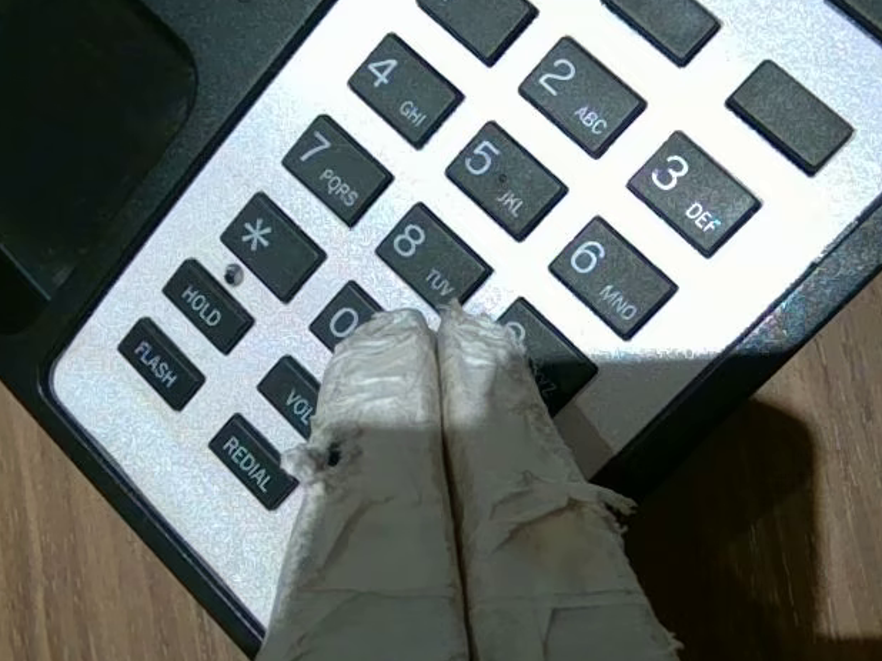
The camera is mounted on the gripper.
Question: What's the minimum gripper opening that fits around the keys in centimeters?
Answer: 1.0 cm

Question: please estimate depth for the keys
Report lengths in centimeters.
Answer: 13.2 cm

Question: Need the keys's length. Report lengths in centimeters.
Answer: 1.5 cm

